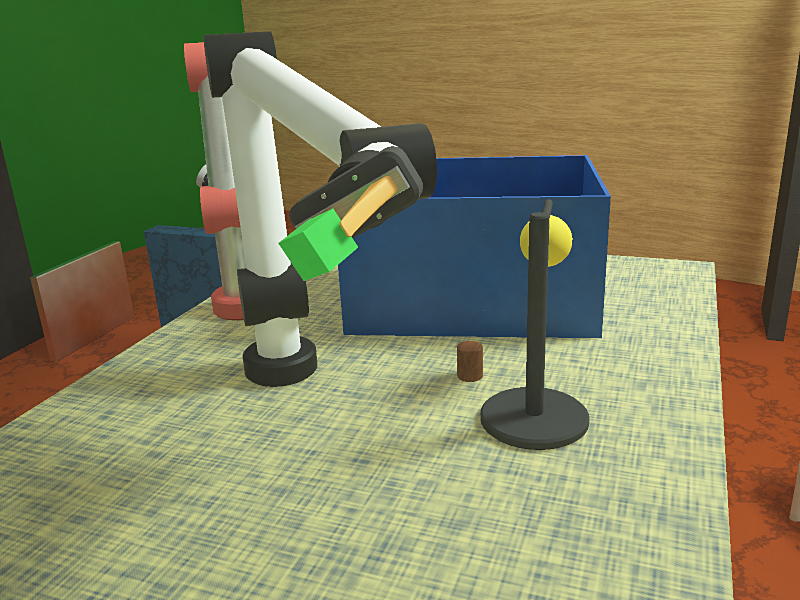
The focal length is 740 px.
whats closer to the camera the cylinder located at column 470, row 361 or the surface at column 398, row 7
Reply in plain English.
Answer: Of the two, the cylinder located at column 470, row 361 and the surface at column 398, row 7, the one nearest the camera is the cylinder located at column 470, row 361.
Please tell me the depth of the block located at column 318, row 245 as seen from the camera. Reply in plain English.
Answer: The distance from the camera to the block located at column 318, row 245 comes out to 0.53 m.
Using depth, how far is the block located at column 318, row 245 from the cylinder located at column 470, row 361? Reply in plain English.
Answer: The real-world distance between the block located at column 318, row 245 and the cylinder located at column 470, row 361 is approximately 0.50 m.
Who's farther from the camera here, the surface at column 312, row 177 or the surface at column 410, row 441? Reply in plain English.
Answer: Of the surface at column 312, row 177 and the surface at column 410, row 441, the one farther from the camera is the surface at column 312, row 177.
